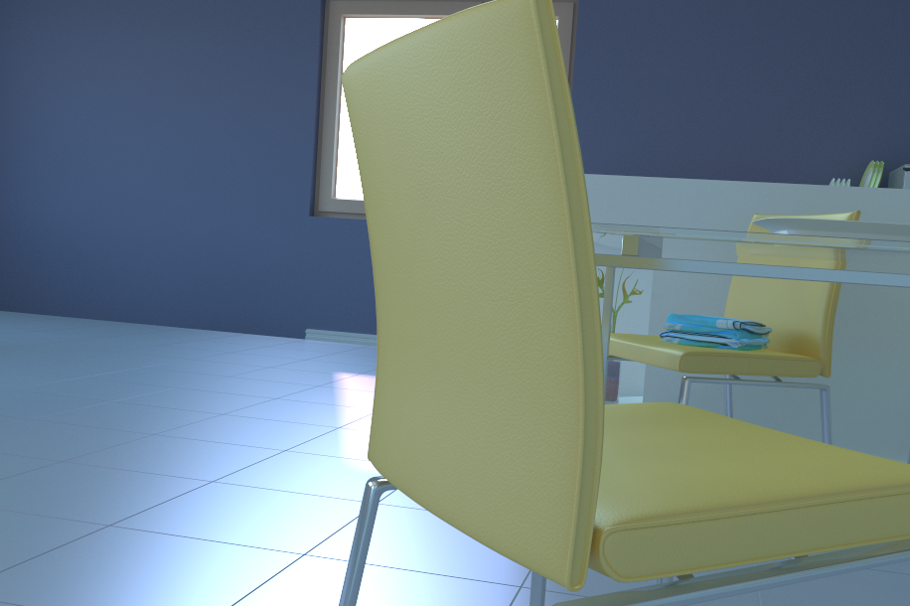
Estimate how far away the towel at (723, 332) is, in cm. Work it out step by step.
Edge pixels: (665, 328), (771, 331)
Physical size ≈ 24.1 cm
Size in pixels = √((771 - 665)² + (331 - 328)²) = 106 px
Focal length ≈ 880 px
Depth = focal length × physical size / size in pixels = 880 × 24.1 / 106 = 200.1 cm
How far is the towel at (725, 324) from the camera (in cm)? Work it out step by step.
Edge pixels: (667, 322), (771, 328)
Physical size ≈ 23.7 cm
Size in pixels = √((771 - 667)² + (328 - 322)²) = 104 px
Depth = focal length × physical size / size in pixels = 880 × 23.7 / 104 = 200.5 cm
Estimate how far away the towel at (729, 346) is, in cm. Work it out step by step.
Edge pixels: (664, 342), (767, 344)
Physical size ≈ 23.5 cm
Size in pixels = √((767 - 664)² + (344 - 342)²) = 103 px
Depth = focal length × physical size / size in pixels = 880 × 23.5 / 103 = 200.8 cm
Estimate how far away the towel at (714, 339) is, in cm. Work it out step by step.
Edge pixels: (660, 337), (767, 344)
Physical size ≈ 24.3 cm
Size in pixels = √((767 - 660)² + (344 - 337)²) = 107 px
Depth = focal length × physical size / size in pixels = 880 × 24.3 / 107 = 199.9 cm
